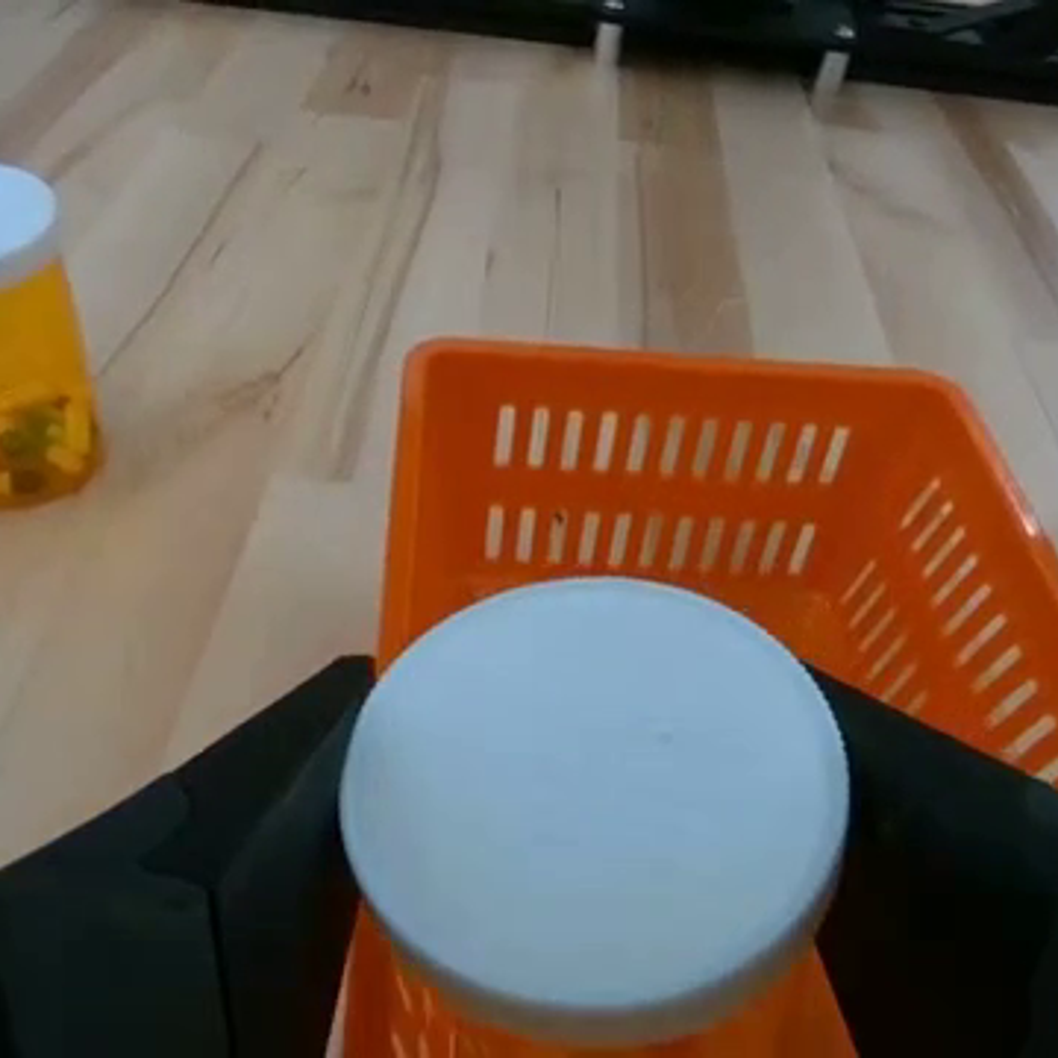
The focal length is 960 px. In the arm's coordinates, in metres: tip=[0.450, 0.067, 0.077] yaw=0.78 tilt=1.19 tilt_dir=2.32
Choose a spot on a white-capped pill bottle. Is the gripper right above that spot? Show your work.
White-capped pill bottle: pixel (595, 806)
Spot straight below the gripper: (579, 703)
Gap right in the image ~ -0.003 m
Gap up in the image ~ -0.024 m
Image right, in the arm's axes = (cos(yaw), sin(yaw)) = (cos(0.78), sin(0.78)) = (0.711, 0.703)
Image up, in the arm's axes = (-sin(yaw), cos(yaw)) = (-0.703, 0.711)
Move = gap right * image right + gap up * image up = -0.003 * (0.711, 0.703) + (-0.024) * (-0.703, 0.711) = (0.015, -0.019) m
New position = tip + move = (0.450, 0.067) + (0.015, -0.019) = (0.465, 0.048) m
Length of the move = sqrt(0.015**2 + (-0.019)**2) = 0.024 m
Lined up (within 0.02 m)? 0.024 >= 0.02, so no
